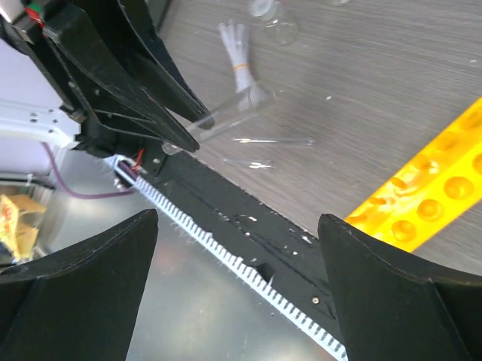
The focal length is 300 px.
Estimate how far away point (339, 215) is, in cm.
41.8
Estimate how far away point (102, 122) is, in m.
0.229
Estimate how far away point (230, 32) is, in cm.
49.6
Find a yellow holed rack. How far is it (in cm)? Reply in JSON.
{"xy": [437, 186], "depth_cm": 28.3}
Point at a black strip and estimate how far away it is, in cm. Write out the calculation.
Location: (272, 244)
Edge pixels: (244, 259), (280, 215)
Span in the image = √((280 - 244)² + (259 - 215)²) = 57 px
True span ≈ 9.7 cm
Depth = focal length × true span / span in the image = 300 × 9.7 / 57 = 51.1 cm
